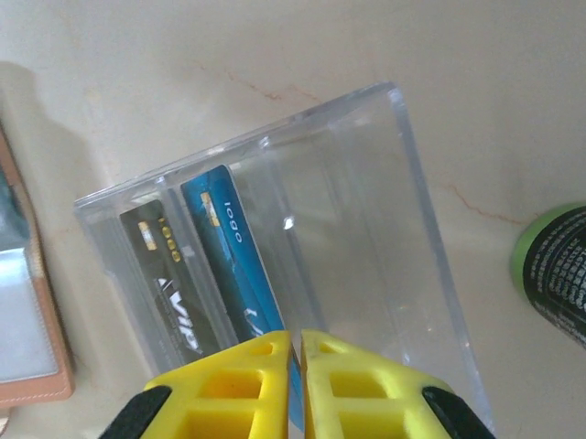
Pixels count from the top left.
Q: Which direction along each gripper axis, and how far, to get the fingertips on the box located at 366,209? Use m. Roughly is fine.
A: 0.03 to the right, 0.01 up and 0.06 forward
